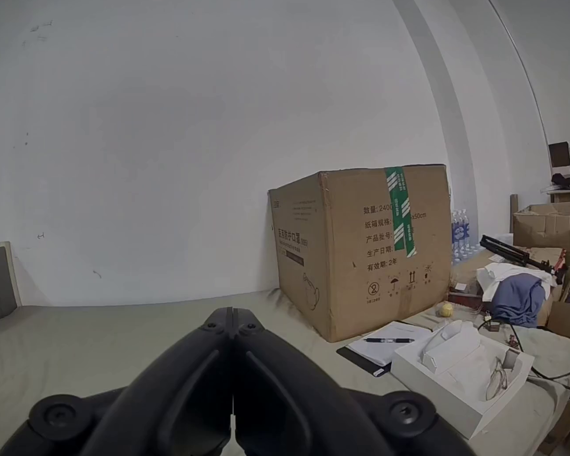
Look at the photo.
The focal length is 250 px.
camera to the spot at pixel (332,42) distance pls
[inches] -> 53.5
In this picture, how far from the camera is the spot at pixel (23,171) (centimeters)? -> 81.3
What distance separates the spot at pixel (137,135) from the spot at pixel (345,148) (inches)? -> 44.9
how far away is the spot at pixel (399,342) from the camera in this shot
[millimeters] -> 604
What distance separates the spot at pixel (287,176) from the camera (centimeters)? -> 128.2
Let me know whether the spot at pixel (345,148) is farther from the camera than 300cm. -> No.
